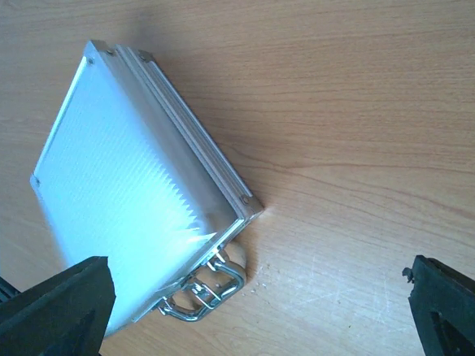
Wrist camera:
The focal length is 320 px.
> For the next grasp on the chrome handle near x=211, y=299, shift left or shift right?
Left.
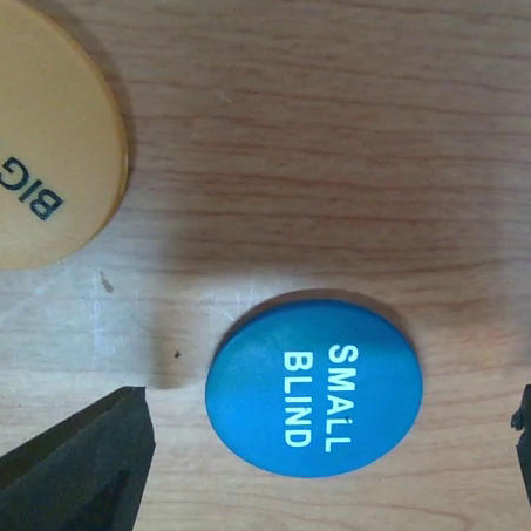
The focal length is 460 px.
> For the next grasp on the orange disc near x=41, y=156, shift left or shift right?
Left.
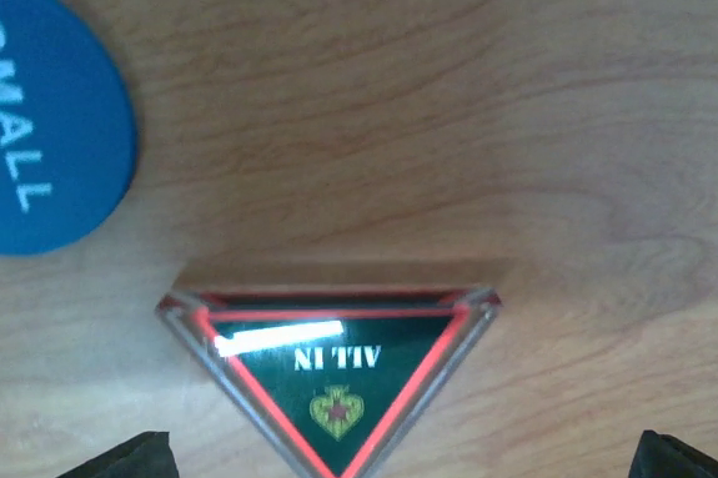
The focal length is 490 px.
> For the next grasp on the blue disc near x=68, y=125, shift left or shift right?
Left.
